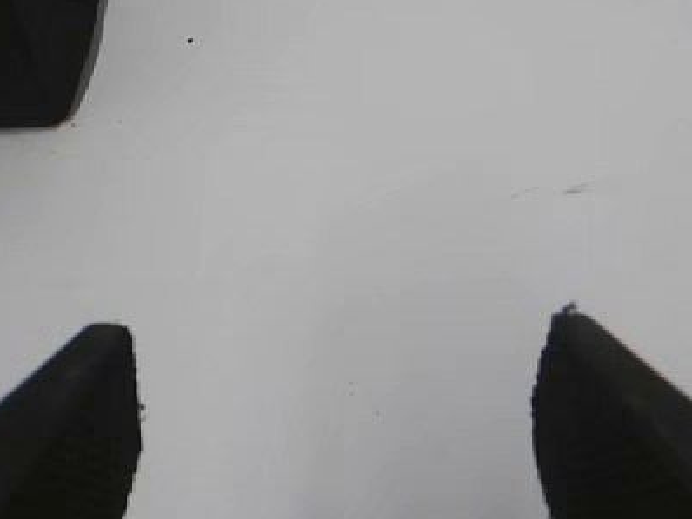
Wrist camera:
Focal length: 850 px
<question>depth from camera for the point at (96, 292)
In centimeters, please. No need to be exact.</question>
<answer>38 centimeters.</answer>
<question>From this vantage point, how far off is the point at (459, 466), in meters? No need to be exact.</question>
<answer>0.34 meters.</answer>
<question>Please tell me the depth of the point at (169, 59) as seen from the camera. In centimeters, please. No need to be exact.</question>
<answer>45 centimeters.</answer>
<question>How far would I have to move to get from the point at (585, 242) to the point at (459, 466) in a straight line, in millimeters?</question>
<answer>121 millimeters.</answer>
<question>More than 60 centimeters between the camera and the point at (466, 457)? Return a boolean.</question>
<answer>False</answer>
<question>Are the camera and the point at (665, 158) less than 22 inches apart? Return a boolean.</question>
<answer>True</answer>
